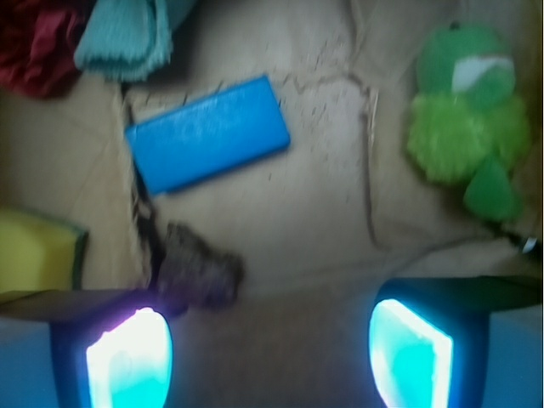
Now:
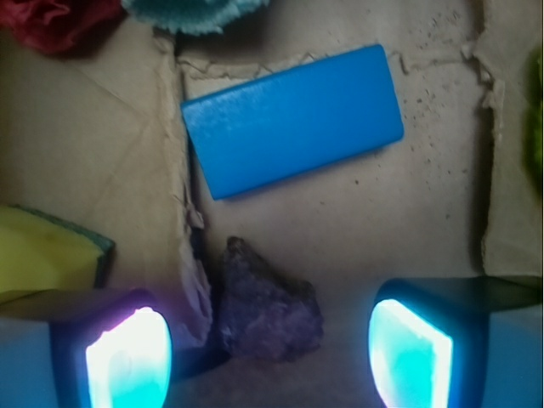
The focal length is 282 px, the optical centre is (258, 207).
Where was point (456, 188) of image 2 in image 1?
[349, 177]
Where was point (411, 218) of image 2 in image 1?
[314, 203]
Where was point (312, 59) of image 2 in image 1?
[226, 86]
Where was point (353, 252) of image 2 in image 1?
[270, 231]
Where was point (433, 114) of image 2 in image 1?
[324, 121]
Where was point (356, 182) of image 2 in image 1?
[269, 177]
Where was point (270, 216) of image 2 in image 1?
[204, 207]
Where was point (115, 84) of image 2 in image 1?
[82, 116]
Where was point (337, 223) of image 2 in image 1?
[256, 210]
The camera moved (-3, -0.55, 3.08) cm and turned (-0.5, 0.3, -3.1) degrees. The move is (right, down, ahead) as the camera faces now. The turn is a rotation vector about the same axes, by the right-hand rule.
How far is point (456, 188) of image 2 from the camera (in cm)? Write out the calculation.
Same point in image 1: (349, 177)
Lens distortion: too large to triangulate
Estimated depth ≈ 9.8 cm
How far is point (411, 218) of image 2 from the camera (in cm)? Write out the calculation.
Same point in image 1: (314, 203)
Lens distortion: small
Corrected for the turn = (314, 203) rotated by (0.5, -0.3, 3.1) degrees = (313, 204)
Shift in x = 313 - 411 = -98 px
Pixels from centre = 313 - 258 = 55 px
Depth = (focal length · move right - pixels from centre · move ahead) / shift = (282 · (-3) - 55 · 3.08) / (-98) = (-846 - 169.4) / (-98) = -1015.4 / (-98) = 10.4 cm
